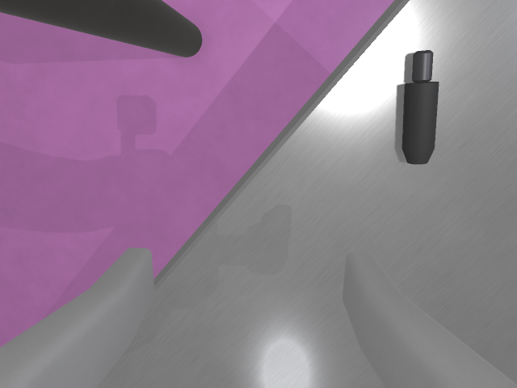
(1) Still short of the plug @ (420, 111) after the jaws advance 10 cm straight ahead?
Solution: no
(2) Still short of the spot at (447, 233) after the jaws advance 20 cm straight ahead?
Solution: no
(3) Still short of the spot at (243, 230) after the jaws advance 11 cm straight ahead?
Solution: no
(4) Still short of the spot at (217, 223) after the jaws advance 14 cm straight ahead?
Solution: no
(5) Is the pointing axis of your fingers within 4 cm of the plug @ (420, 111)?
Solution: no
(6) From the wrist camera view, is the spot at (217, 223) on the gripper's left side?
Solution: yes
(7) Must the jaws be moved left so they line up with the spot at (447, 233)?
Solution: no
